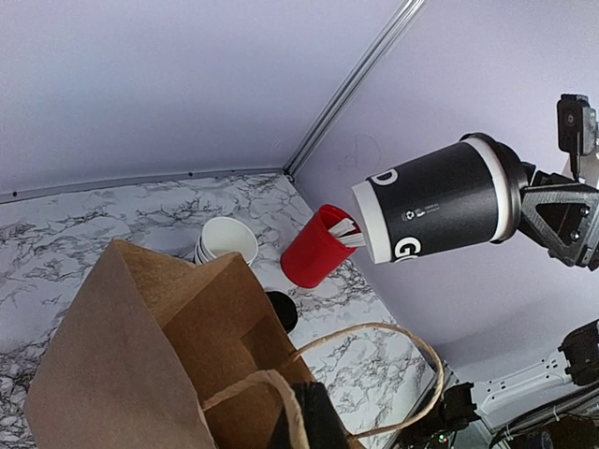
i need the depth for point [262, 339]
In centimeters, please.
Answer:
That's 22.8cm.
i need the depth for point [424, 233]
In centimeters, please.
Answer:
That's 19.2cm.
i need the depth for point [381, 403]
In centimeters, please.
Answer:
That's 55.9cm.
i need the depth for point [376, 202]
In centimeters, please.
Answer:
That's 19.4cm.
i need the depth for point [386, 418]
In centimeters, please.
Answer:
That's 54.0cm.
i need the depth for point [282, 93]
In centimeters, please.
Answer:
That's 69.7cm.
